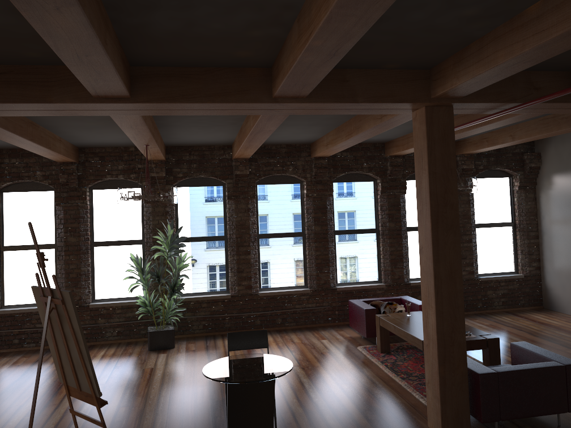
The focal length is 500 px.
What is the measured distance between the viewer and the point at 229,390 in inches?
151

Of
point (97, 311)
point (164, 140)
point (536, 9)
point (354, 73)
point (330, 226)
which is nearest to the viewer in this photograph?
point (536, 9)

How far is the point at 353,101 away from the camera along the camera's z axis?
14.5 ft

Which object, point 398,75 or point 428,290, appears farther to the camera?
point 428,290

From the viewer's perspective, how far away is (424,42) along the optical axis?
377 centimetres

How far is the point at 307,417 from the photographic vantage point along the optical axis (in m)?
5.31

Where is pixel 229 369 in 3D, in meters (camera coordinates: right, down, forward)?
(-0.44, 1.22, 4.00)

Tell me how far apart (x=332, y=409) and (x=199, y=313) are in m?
4.08

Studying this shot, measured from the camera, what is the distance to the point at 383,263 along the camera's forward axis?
970cm

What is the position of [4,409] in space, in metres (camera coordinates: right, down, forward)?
(-3.24, 2.24, 5.89)

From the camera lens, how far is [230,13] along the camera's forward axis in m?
3.08

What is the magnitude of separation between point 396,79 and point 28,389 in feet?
19.3

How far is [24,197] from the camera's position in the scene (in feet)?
28.5

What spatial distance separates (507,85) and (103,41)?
143 inches

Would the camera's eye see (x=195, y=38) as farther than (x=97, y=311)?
No

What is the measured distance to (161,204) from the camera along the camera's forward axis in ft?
23.6

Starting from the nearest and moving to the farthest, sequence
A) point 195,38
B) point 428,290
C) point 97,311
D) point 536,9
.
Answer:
point 536,9, point 195,38, point 428,290, point 97,311

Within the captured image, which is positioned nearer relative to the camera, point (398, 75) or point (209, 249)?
point (398, 75)

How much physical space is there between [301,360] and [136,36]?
5.28m

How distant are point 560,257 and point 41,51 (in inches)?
373

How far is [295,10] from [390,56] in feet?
4.31

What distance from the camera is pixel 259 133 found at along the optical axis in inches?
243

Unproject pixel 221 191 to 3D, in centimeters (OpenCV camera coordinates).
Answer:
(-118, -43, 929)
